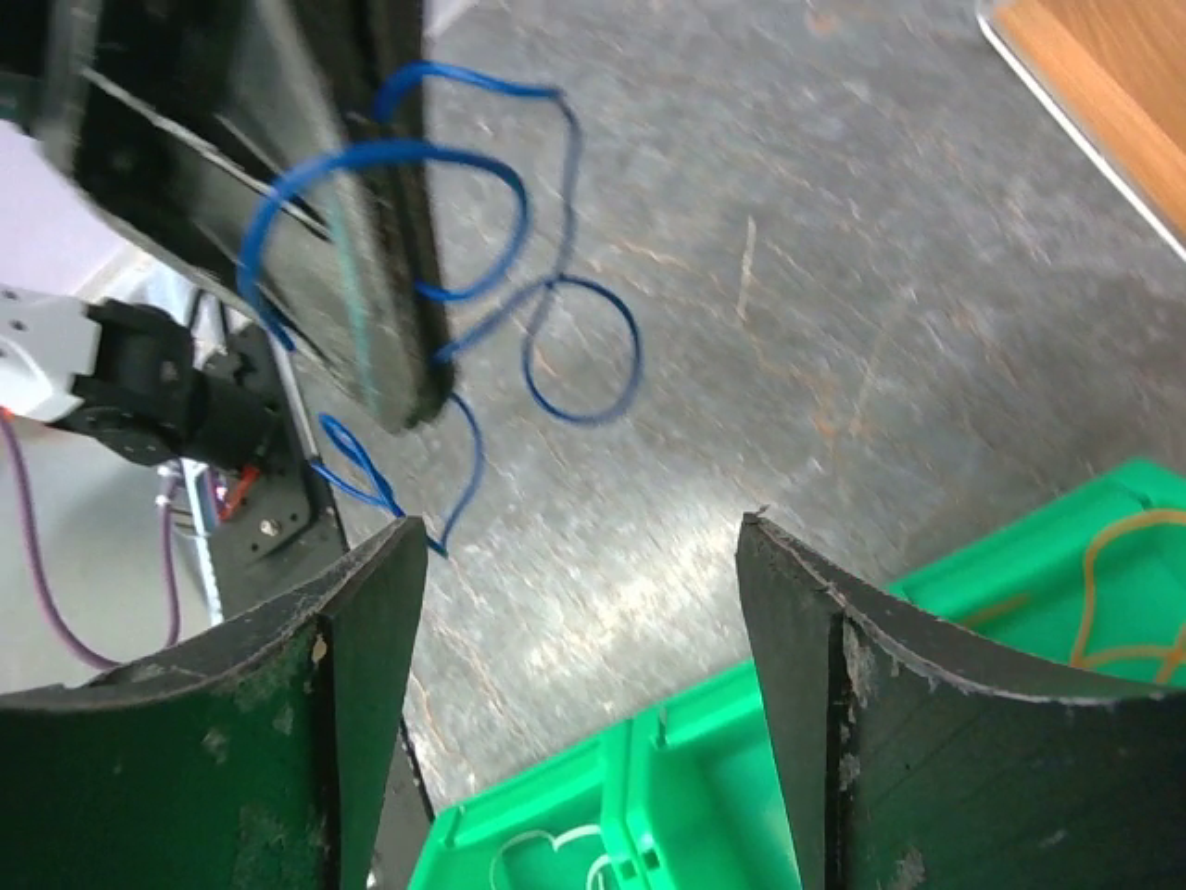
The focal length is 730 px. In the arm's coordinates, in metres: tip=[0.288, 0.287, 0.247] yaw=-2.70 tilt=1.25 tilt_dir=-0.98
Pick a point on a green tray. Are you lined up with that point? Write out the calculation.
Green tray: at (664, 801)
Spot straight below the gripper: (785, 627)
Error right in the picture ~ -0.046 m
Error up in the picture ~ -0.072 m
Picture right, in the arm's axes = (cos(yaw), sin(yaw)) = (cos(-2.70), sin(-2.70)) = (-0.904, -0.427)
Picture up, in the arm's axes = (-sin(yaw), cos(yaw)) = (0.427, -0.904)
Move = error right * picture right + error up * picture up = -0.046 * (-0.904, -0.427) + (-0.072) * (0.427, -0.904) = (0.011, 0.085) m
Target = tip + move = (0.288, 0.287) + (0.011, 0.085) = (0.299, 0.372) m
Length of the move = sqrt(0.011**2 + 0.085**2) = 0.086 m
Lined up (within 0.02 m)? 0.086 >= 0.02, so no
